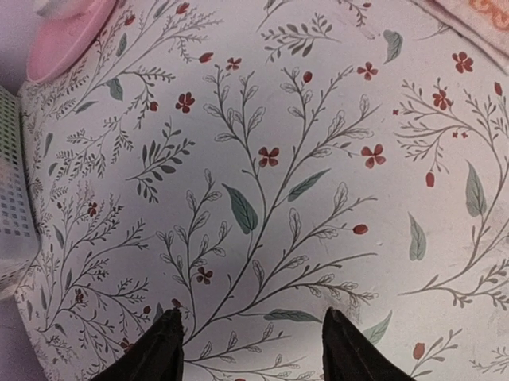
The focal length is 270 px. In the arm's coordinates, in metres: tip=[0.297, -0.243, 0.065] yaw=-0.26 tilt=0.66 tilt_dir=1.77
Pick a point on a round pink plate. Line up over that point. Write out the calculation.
Round pink plate: at (62, 40)
Spot straight below the gripper: (287, 288)
Error right in the picture ≈ -0.307 m
Error up in the picture ≈ 0.287 m
Picture right, in the arm's axes = (cos(yaw), sin(yaw)) = (cos(-0.26), sin(-0.26)) = (0.966, -0.257)
Picture up, in the arm's axes = (-sin(yaw), cos(yaw)) = (0.257, 0.966)
Move = error right × picture right + error up × picture up = -0.307 × (0.966, -0.257) + 0.287 × (0.257, 0.966) = (-0.223, 0.356) m
New position = tip + move = (0.297, -0.243) + (-0.223, 0.356) = (0.074, 0.113) m
Length of the move = √((-0.223)² + 0.356²) = 0.420 m
Lined up before the move (within 0.02 m)? 0.420 ≥ 0.02, so no
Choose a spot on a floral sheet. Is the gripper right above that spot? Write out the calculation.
Floral sheet: at (251, 166)
Spot straight below the gripper: (287, 288)
Error right in the picture ≈ -0.021 m
Error up in the picture ≈ 0.074 m
Picture right, in the arm's axes = (cos(yaw), sin(yaw)) = (cos(-0.26), sin(-0.26)) = (0.966, -0.257)
Picture up, in the arm's axes = (-sin(yaw), cos(yaw)) = (0.257, 0.966)
Move = error right × picture right + error up × picture up = -0.021 × (0.966, -0.257) + 0.074 × (0.257, 0.966) = (-0.001, 0.077) m
New position = tip + move = (0.297, -0.243) + (-0.001, 0.077) = (0.296, -0.166) m
Length of the move = √((-0.001)² + 0.077²) = 0.077 m
Lined up (within 0.02 m)? 0.077 ≥ 0.02, so no
